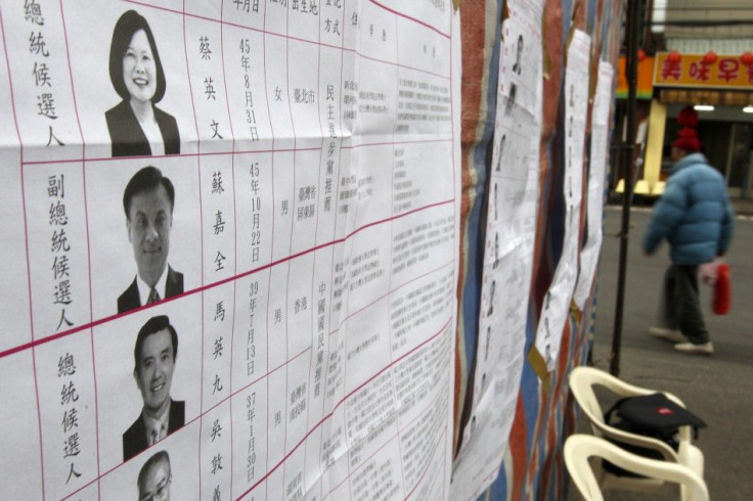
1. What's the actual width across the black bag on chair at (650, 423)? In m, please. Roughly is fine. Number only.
0.4
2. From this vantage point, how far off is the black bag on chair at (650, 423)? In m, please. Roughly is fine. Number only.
4.6
